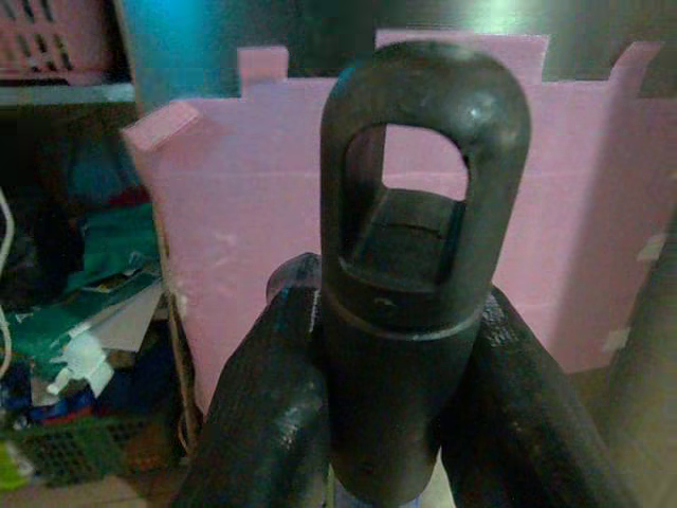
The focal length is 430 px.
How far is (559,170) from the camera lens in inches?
15.66

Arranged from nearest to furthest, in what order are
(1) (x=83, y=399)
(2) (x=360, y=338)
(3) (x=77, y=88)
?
(2) (x=360, y=338), (3) (x=77, y=88), (1) (x=83, y=399)

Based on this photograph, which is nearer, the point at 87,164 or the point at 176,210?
the point at 176,210

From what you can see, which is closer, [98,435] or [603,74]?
[603,74]

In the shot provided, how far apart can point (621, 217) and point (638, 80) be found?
0.426ft

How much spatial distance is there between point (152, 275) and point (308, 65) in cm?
52.3

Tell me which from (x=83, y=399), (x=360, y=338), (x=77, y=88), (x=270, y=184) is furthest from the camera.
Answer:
(x=83, y=399)

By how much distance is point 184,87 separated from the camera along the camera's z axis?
33.0 centimetres

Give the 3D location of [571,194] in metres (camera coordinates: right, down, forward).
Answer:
(0.224, -0.051, 0.410)

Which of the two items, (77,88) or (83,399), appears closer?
(77,88)

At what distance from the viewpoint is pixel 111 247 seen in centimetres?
70.4

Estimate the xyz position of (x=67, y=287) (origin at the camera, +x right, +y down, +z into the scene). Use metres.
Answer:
(-0.438, 0.065, 0.689)

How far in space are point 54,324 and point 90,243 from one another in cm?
14.1

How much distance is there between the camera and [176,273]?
39.8 centimetres

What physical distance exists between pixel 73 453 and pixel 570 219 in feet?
2.94

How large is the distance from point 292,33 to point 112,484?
0.95m

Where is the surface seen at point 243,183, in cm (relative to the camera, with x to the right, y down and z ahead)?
(-8.0, -5.4, 36.3)

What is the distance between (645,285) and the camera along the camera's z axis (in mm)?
473

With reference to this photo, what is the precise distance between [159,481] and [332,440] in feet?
3.24

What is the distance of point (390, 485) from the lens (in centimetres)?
7.5

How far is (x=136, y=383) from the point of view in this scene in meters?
0.76

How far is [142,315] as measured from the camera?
2.168ft

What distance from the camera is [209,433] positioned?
0.180ft
